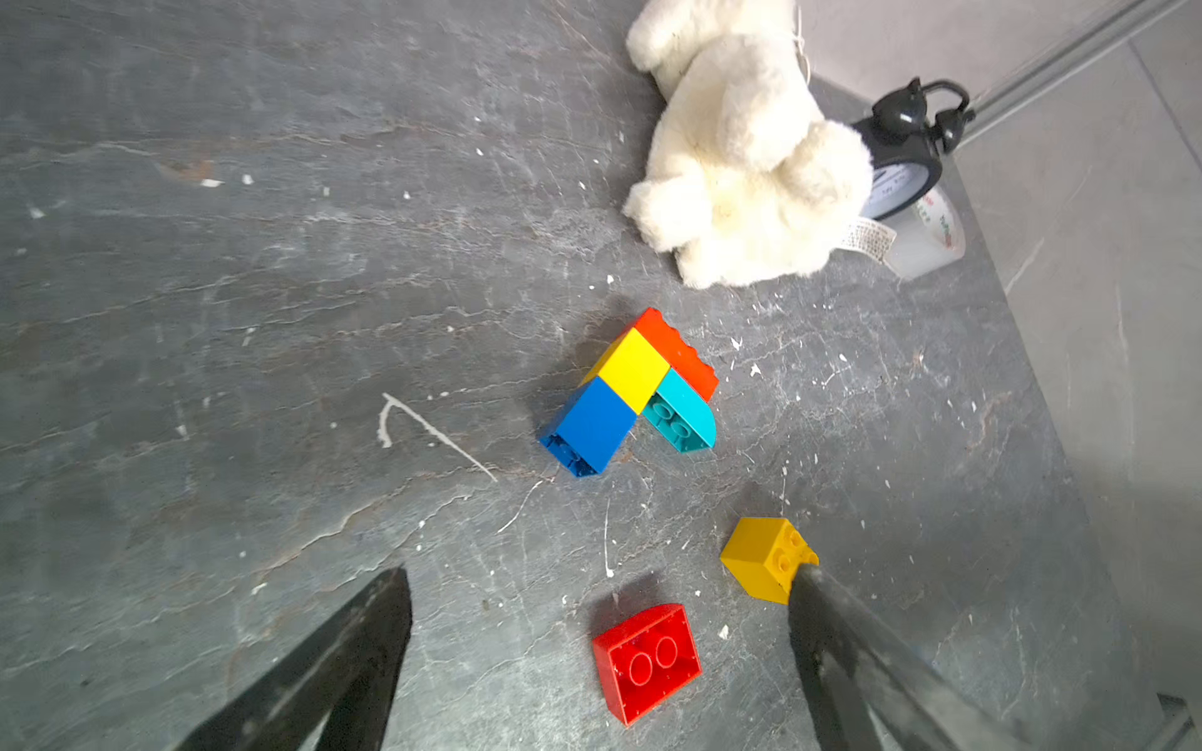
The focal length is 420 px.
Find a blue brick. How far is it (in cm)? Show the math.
Location: (595, 420)
Endpoints: (563, 407), (616, 450)
Size in the image = √((616 − 563)² + (450 − 407)²) = 68 px
Real size ≈ 3.5 cm
Distance = focal length × real size ÷ size in the image = 420 × 3.5 ÷ 68 = 21.6 cm
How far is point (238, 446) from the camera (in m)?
0.181
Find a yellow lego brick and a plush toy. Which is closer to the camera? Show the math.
Yellow lego brick: pixel (765, 551), depth ≈ 24.2 cm
Plush toy: pixel (749, 196), depth ≈ 28.2 cm
Depths: 24.2 < 28.2
Answer: yellow lego brick
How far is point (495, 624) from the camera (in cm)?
20.4
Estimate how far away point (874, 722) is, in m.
0.079
